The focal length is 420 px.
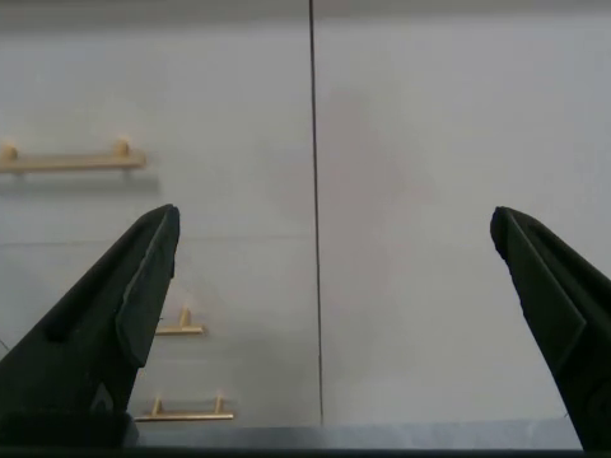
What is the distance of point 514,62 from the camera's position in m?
0.271

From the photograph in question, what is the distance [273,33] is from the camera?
25.8 centimetres

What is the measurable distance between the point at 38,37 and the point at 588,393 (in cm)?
32.3

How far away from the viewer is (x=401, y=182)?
0.350m

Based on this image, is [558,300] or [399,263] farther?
[399,263]

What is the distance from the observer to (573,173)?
1.119ft

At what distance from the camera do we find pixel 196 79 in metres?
0.281

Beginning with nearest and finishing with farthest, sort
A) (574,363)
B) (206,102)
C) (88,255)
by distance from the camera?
(574,363)
(206,102)
(88,255)

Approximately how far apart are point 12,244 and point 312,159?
0.306 m

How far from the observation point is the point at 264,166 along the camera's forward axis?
1.105 ft

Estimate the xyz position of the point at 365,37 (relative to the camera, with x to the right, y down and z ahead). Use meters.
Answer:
(0.038, -0.121, 0.260)

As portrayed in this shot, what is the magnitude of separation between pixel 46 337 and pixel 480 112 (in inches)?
11.87

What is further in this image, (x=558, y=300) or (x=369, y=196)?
(x=369, y=196)

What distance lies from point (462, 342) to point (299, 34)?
44.8 centimetres

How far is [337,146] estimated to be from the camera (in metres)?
0.324

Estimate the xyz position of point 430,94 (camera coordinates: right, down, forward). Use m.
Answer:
(0.088, -0.094, 0.289)

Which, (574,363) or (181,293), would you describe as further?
(181,293)

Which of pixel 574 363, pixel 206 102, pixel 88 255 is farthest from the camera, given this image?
pixel 88 255

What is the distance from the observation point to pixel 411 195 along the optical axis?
361mm

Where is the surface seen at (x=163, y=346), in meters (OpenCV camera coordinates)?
(-0.184, 0.153, 0.537)

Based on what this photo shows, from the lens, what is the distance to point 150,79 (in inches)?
11.03

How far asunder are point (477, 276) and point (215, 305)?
292 millimetres

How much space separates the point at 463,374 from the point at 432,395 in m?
0.080
